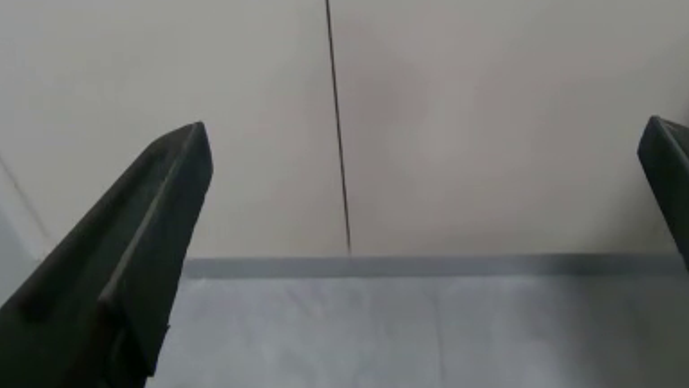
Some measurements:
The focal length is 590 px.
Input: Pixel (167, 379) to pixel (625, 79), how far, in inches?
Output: Looks like 25.1 inches.
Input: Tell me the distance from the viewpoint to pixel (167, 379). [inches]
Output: About 30.1 inches from the camera.
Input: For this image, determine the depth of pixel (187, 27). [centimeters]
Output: 51.2 centimeters from the camera.
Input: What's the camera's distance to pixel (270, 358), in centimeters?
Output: It's roughly 77.3 centimeters from the lens.
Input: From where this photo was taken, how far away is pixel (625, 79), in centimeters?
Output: Its depth is about 53.2 centimeters.
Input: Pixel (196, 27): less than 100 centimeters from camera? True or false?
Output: True.
